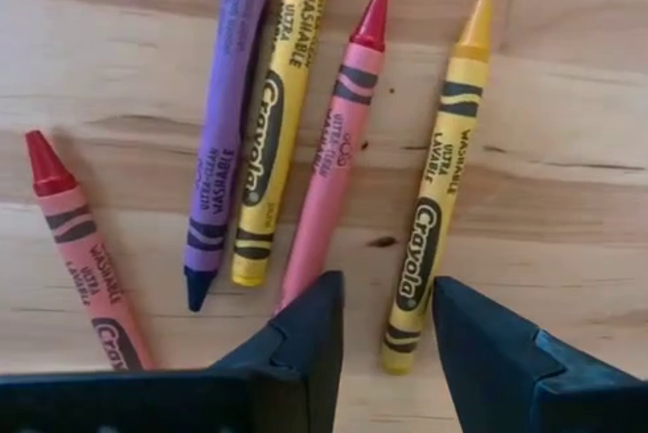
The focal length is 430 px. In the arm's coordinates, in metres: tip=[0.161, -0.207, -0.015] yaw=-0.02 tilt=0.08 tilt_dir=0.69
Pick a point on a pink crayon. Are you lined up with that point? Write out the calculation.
Pink crayon: pixel (363, 64)
Going straight down, the gripper lands at: (398, 291)
Error right in the image ≈ -0.010 m
Error up in the image ≈ 0.054 m
Image right, in the arm's axes = (cos(yaw), sin(yaw)) = (cos(-0.02), sin(-0.02)) = (1.000, -0.020)
Image up, in the arm's axes = (-sin(yaw), cos(yaw)) = (0.020, 1.000)
Move = error right · image right + error up · image up = -0.010 · (1.000, -0.020) + 0.054 · (0.020, 1.000) = (-0.009, 0.054) m
New position = tip + move = (0.161, -0.207) + (-0.009, 0.054) = (0.152, -0.153) m
Distance to move = √((-0.009)² + 0.054²) = 0.055 m
Lined up (within 0.02 m)? 0.055 ≥ 0.02, so no
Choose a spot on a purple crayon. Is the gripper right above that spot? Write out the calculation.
Purple crayon: pixel (197, 250)
Going straight down, the gripper lands at: (398, 291)
Error right in the image ≈ -0.047 m
Error up in the image ≈ 0.014 m
Image right, in the arm's axes = (cos(yaw), sin(yaw)) = (cos(-0.02), sin(-0.02)) = (1.000, -0.020)
Image up, in the arm's axes = (-sin(yaw), cos(yaw)) = (0.020, 1.000)
Move = error right · image right + error up · image up = -0.047 · (1.000, -0.020) + 0.014 · (0.020, 1.000) = (-0.047, 0.015) m
New position = tip + move = (0.161, -0.207) + (-0.047, 0.015) = (0.114, -0.192) m
Distance to move = √((-0.047)² + 0.015²) = 0.049 m
Lined up (within 0.02 m)? 0.049 ≥ 0.02, so no
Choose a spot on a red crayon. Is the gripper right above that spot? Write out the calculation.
Red crayon: pixel (62, 201)
Going straight down, the gripper lands at: (398, 291)
Error right in the image ≈ -0.075 m
Error up in the image ≈ 0.026 m
Image right, in the arm's axes = (cos(yaw), sin(yaw)) = (cos(-0.02), sin(-0.02)) = (1.000, -0.020)
Image up, in the arm's axes = (-sin(yaw), cos(yaw)) = (0.020, 1.000)
Move = error right · image right + error up · image up = -0.075 · (1.000, -0.020) + 0.026 · (0.020, 1.000) = (-0.074, 0.028) m
New position = tip + move = (0.161, -0.207) + (-0.074, 0.028) = (0.087, -0.179) m
Distance to move = √((-0.074)² + 0.028²) = 0.079 m
Lined up (within 0.02 m)? 0.079 ≥ 0.02, so no
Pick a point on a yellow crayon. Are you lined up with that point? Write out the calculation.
Yellow crayon: pixel (471, 52)
Going straight down, the gripper lands at: (398, 291)
Error right in the image ≈ 0.013 m
Error up in the image ≈ 0.056 m
Image right, in the arm's axes = (cos(yaw), sin(yaw)) = (cos(-0.02), sin(-0.02)) = (1.000, -0.020)
Image up, in the arm's axes = (-sin(yaw), cos(yaw)) = (0.020, 1.000)
Move = error right · image right + error up · image up = 0.013 · (1.000, -0.020) + 0.056 · (0.020, 1.000) = (0.014, 0.056) m
New position = tip + move = (0.161, -0.207) + (0.014, 0.056) = (0.175, -0.151) m
Distance to move = √(0.014² + 0.056²) = 0.058 m
Lined up (within 0.02 m)? 0.058 ≥ 0.02, so no
